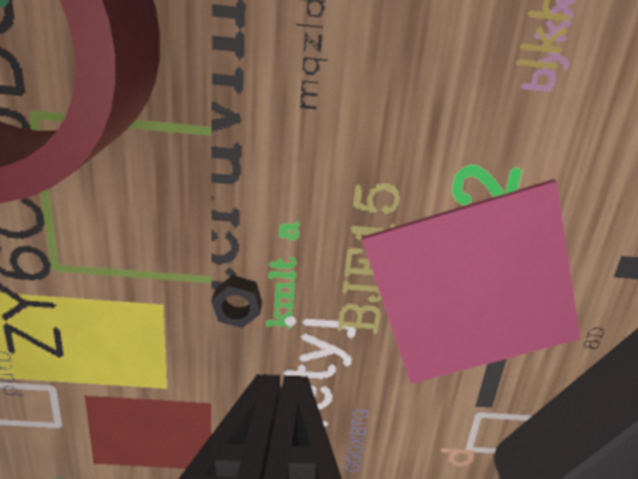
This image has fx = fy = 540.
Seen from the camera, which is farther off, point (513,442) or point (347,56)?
point (513,442)
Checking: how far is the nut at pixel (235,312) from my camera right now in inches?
around 9.6 inches
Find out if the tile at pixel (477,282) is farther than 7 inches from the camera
yep
